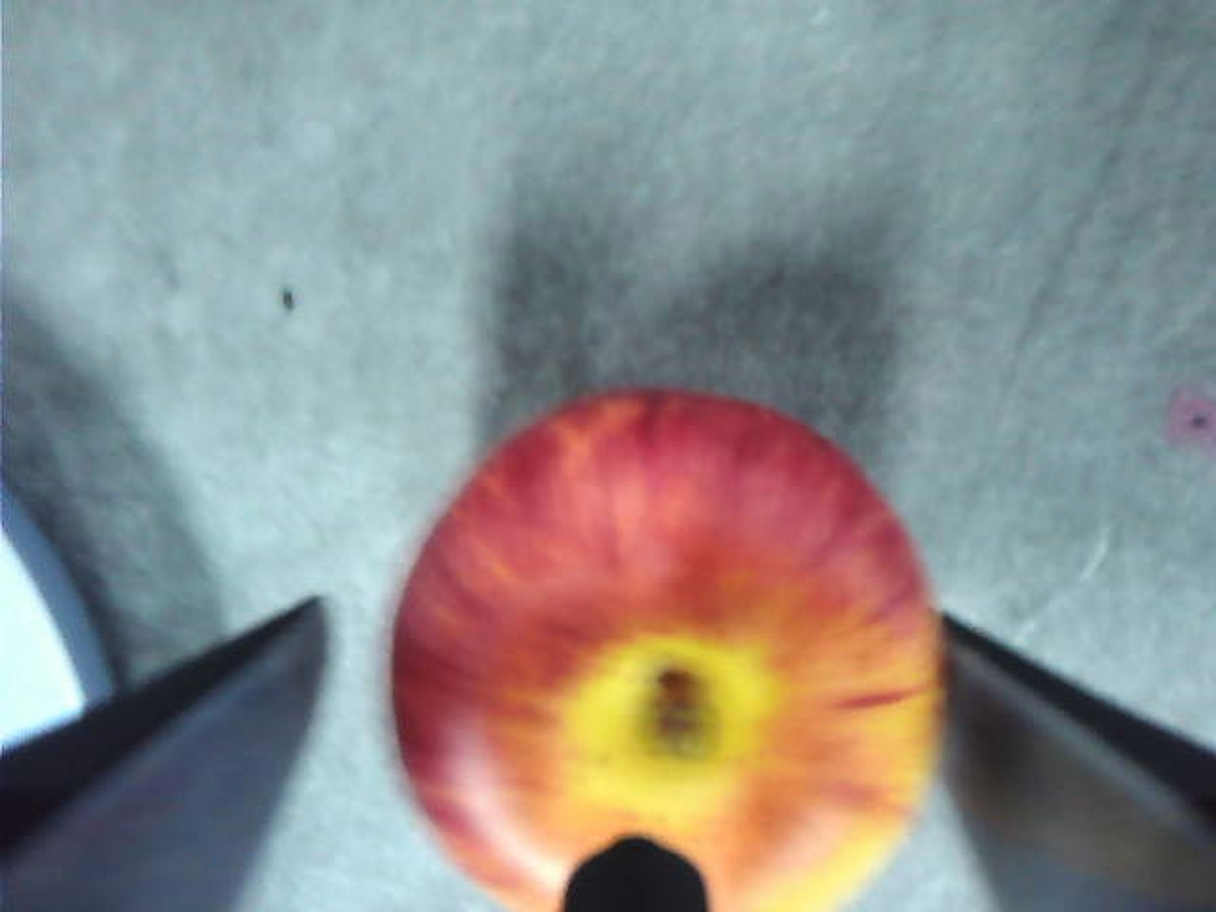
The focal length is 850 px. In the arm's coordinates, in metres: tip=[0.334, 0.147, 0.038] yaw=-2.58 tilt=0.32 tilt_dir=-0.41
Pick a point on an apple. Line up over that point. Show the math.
Apple: at (669, 635)
Going straight down, the gripper lands at: (622, 618)
Offset right in the picture ≈ 0.012 m
Offset up in the picture ≈ 0.009 m
Picture right, in the arm's axes = (cos(yaw), sin(yaw)) = (cos(-2.58), sin(-2.58)) = (-0.846, -0.533)
Picture up, in the arm's axes = (-sin(yaw), cos(yaw)) = (0.533, -0.846)
Move = offset right * picture right + offset up * picture up = 0.012 * (-0.846, -0.533) + 0.009 * (0.533, -0.846) = (-0.005, -0.014) m
New position = tip + move = (0.334, 0.147) + (-0.005, -0.014) = (0.329, 0.133) m
Length of the move = sqrt((-0.005)^2 + (-0.014)^2) = 0.015 m
Lined up before the move (within 0.02 m)? 0.015 < 0.02, so yes
